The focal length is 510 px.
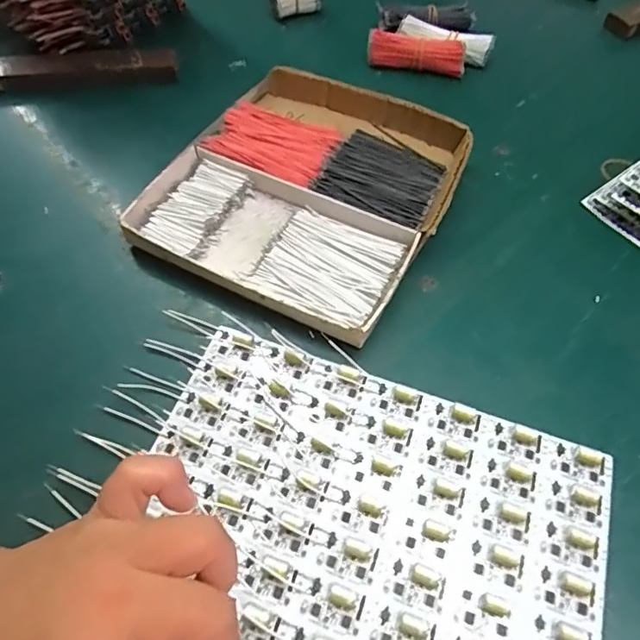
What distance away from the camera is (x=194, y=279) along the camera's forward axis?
13.63 inches

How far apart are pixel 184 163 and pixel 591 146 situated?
0.330 meters

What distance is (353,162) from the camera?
390mm

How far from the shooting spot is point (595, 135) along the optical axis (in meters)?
0.428

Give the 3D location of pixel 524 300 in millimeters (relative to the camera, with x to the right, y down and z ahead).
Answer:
(138, -13, 343)

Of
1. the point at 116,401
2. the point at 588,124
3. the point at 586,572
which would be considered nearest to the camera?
the point at 586,572

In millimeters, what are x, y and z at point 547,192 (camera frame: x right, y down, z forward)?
(176, -99, 393)

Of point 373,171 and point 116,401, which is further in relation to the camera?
point 373,171

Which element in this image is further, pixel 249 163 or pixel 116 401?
pixel 249 163

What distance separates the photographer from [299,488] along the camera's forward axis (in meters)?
0.274

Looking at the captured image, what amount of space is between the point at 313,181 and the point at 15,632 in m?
0.311

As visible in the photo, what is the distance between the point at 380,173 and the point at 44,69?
32.6cm

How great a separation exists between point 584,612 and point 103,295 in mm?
332

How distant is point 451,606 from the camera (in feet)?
0.807

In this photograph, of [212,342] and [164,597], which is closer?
[164,597]

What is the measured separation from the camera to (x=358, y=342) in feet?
1.033

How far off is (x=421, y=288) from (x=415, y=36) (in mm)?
262

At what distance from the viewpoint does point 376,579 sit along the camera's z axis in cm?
25.2

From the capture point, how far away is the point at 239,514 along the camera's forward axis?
267 millimetres

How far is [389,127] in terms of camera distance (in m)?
0.421

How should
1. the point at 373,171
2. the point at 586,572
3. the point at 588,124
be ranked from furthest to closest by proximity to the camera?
the point at 588,124
the point at 373,171
the point at 586,572

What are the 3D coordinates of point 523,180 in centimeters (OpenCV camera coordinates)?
(16.1, -11.0, 40.0)

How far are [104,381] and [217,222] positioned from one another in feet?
0.445
